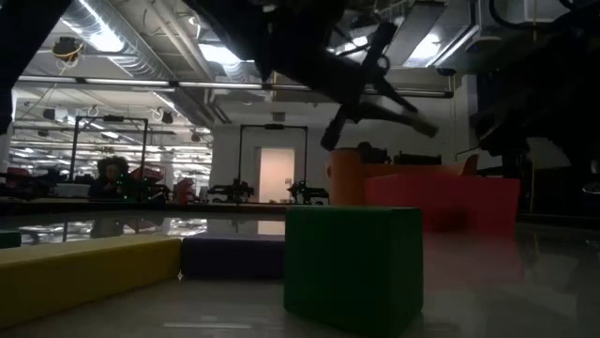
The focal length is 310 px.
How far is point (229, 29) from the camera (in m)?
0.380
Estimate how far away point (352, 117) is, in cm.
40.8
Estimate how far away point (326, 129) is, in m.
0.417
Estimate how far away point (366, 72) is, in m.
0.389
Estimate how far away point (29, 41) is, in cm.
39.7
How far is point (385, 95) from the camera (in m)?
0.387
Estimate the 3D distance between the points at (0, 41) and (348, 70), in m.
0.427
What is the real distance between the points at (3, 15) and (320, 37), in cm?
39.7
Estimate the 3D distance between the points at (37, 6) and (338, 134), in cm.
41.5
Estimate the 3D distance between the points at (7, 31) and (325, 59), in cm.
39.1
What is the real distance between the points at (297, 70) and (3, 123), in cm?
39.5
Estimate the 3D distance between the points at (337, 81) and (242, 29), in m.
0.134
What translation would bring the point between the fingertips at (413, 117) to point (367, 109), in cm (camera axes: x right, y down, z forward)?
-6.7, -0.8, -1.8
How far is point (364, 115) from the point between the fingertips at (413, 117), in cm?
7.1
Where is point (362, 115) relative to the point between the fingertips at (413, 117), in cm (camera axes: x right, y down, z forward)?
-7.2, 0.0, -1.4
